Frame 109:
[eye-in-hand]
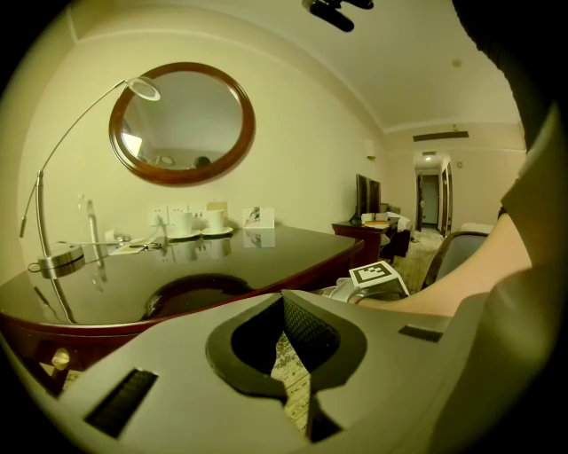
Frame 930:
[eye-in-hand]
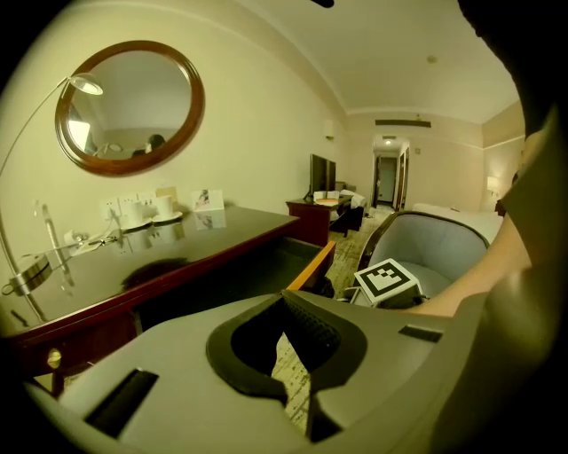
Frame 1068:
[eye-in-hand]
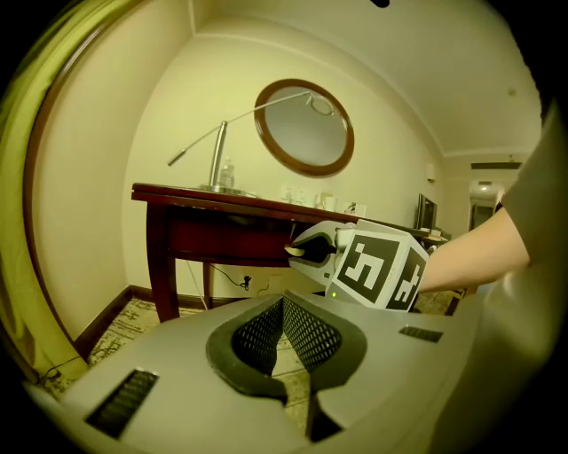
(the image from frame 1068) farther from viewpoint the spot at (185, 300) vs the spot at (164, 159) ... The spot at (185, 300).
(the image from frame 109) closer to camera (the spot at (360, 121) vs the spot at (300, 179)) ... The spot at (300, 179).
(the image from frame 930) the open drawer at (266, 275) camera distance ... 13.0 in.
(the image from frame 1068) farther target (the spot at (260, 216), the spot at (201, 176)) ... The spot at (201, 176).
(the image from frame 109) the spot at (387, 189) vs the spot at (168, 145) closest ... The spot at (168, 145).
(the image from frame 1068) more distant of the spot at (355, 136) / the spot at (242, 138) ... The spot at (355, 136).
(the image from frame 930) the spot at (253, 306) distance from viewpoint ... 3.3 in.
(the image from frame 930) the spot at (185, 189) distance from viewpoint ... 24.5 in.
